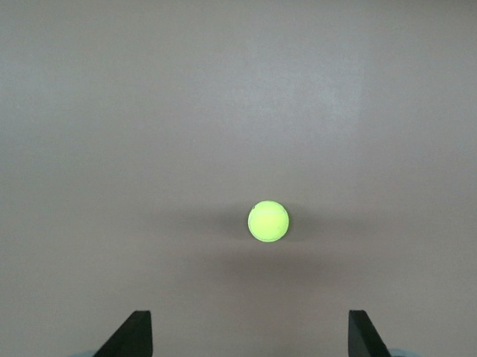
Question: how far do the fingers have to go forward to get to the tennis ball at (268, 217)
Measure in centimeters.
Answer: Approx. 28.6 centimeters

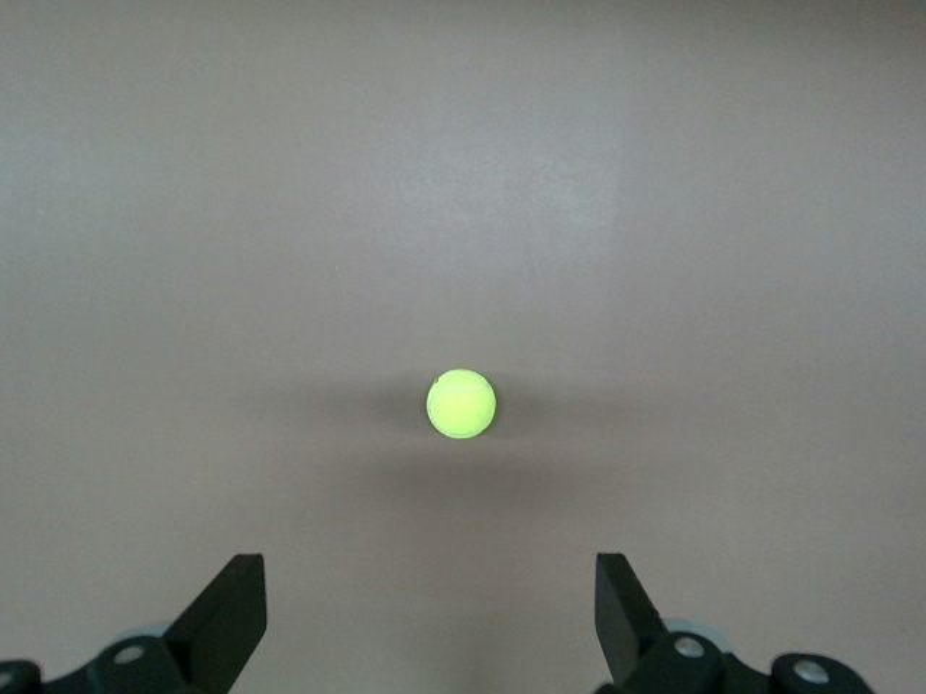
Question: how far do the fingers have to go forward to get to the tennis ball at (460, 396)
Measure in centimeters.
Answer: Approx. 29.2 centimeters

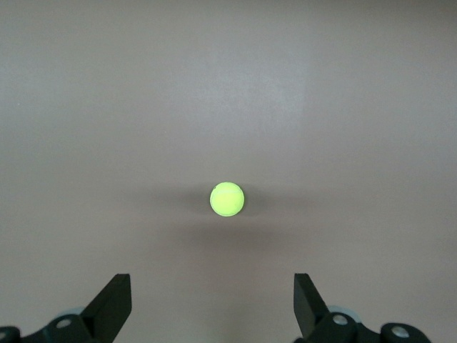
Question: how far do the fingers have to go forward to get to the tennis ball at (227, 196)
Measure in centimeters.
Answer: Approx. 29.1 centimeters

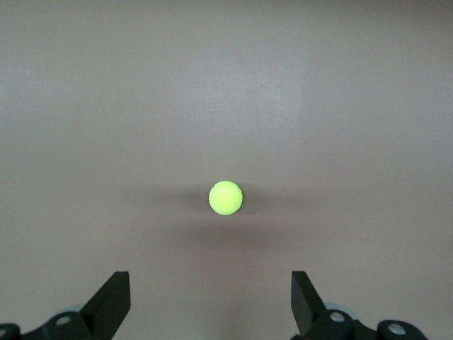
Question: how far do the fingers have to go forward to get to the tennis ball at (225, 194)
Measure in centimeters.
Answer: Approx. 29.3 centimeters

